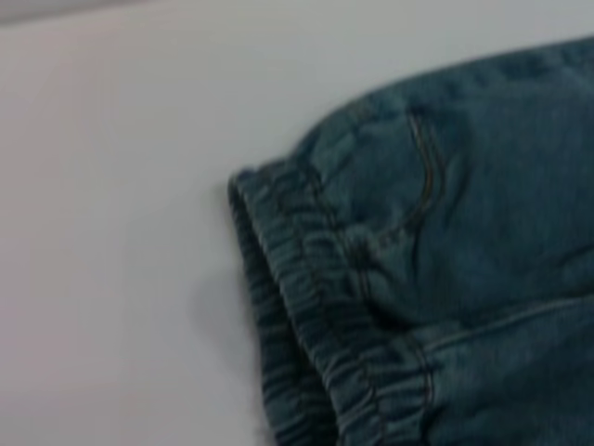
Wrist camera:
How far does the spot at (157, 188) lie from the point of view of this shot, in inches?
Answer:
around 12.1 in
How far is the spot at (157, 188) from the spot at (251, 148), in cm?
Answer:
around 5.6 cm
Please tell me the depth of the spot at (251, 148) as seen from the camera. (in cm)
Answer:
around 31.9 cm
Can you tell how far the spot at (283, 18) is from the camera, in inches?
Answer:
around 15.0 in
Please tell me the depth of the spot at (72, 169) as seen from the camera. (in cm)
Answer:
around 31.5 cm
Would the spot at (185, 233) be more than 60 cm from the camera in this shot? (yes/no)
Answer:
no
